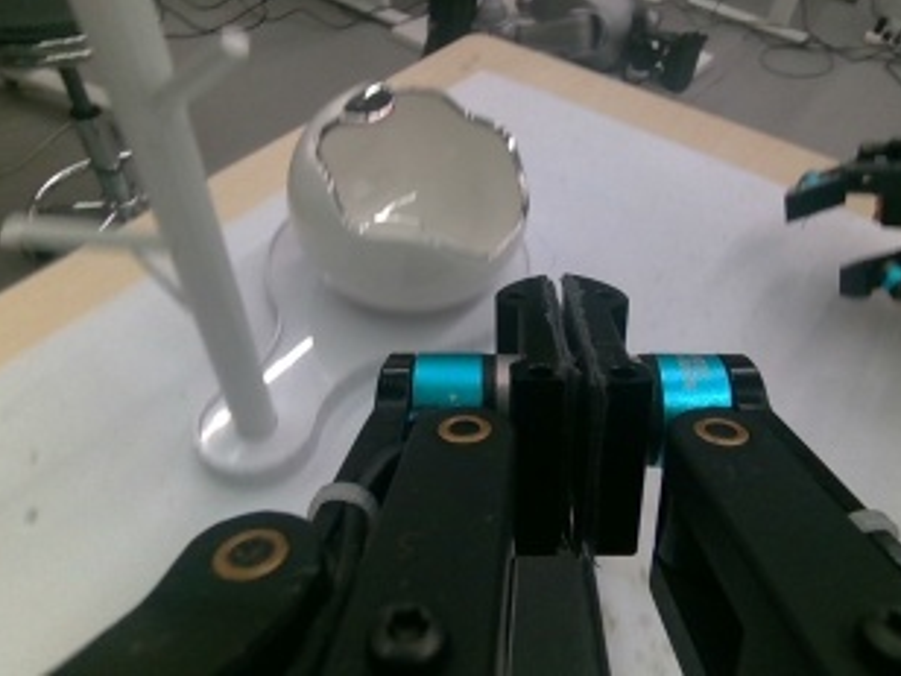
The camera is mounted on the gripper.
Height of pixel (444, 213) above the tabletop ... 1.6 inches.
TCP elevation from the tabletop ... 8.0 inches.
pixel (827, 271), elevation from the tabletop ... 0.0 inches.
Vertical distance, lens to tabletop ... 11.4 inches.
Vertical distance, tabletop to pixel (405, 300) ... 1.5 inches.
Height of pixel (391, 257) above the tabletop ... 3.0 inches.
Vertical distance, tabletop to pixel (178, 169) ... 6.4 inches.
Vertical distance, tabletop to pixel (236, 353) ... 2.9 inches.
